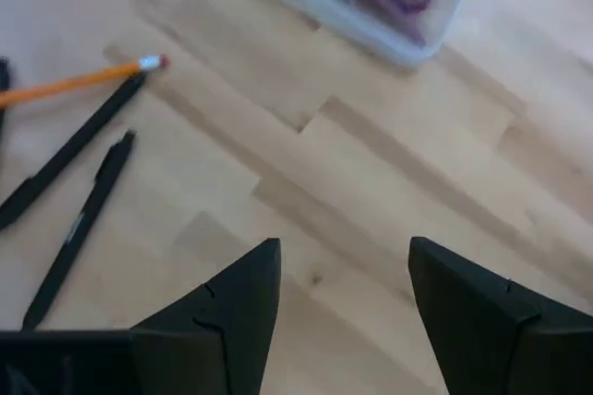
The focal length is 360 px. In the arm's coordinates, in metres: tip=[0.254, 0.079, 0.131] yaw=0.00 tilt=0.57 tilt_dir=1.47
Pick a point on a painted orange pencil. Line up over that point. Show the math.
Painted orange pencil: pixel (70, 83)
Spot straight below the gripper: (322, 266)
Offset right in the image ≈ -0.182 m
Offset up in the image ≈ 0.126 m
Image right, in the arm's axes = (cos(yaw), sin(yaw)) = (cos(0.00), sin(0.00)) = (1.000, 0.000)
Image up, in the arm's axes = (-sin(yaw), cos(yaw)) = (0.000, 1.000)
Move = offset right × image right + offset up × image up = -0.182 × (1.000, 0.000) + 0.126 × (0.000, 1.000) = (-0.182, 0.126) m
Goal = tip + move = (0.254, 0.079) + (-0.182, 0.126) = (0.072, 0.205) m
Length of the move = √((-0.182)² + 0.126²) = 0.221 m
Already lined up (within 0.02 m)? 0.221 ≥ 0.02, so no
